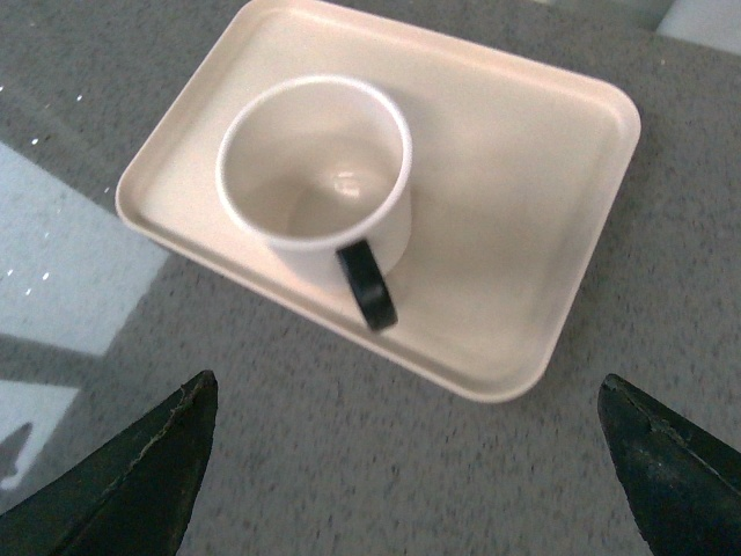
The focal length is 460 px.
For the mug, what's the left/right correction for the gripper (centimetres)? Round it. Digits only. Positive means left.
4

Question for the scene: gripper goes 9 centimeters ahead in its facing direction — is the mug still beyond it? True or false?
true

